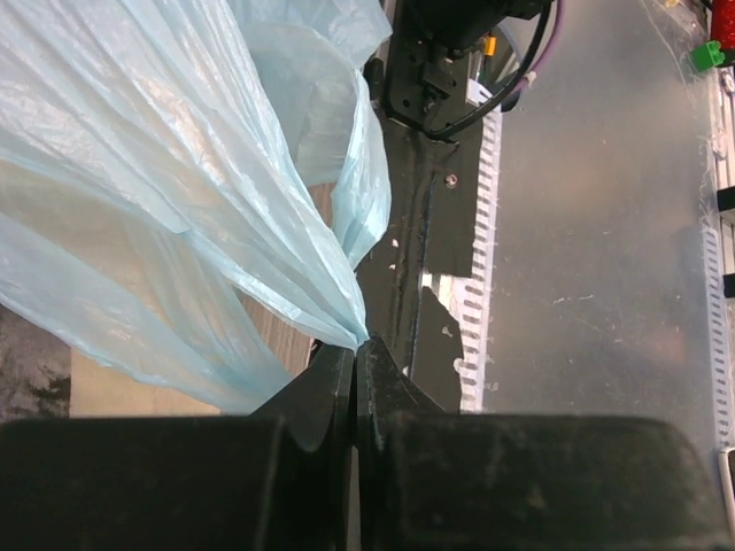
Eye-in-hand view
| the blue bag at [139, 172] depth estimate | 129mm |
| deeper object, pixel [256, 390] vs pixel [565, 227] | pixel [565, 227] |
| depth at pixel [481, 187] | 395mm |
